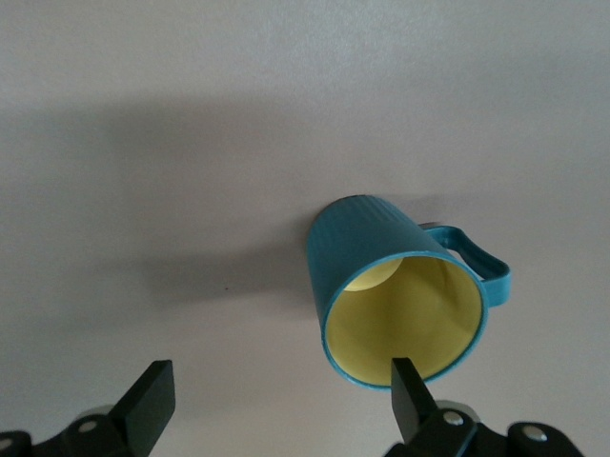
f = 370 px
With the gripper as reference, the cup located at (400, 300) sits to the right.
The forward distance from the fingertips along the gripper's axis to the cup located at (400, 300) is 8.0cm.
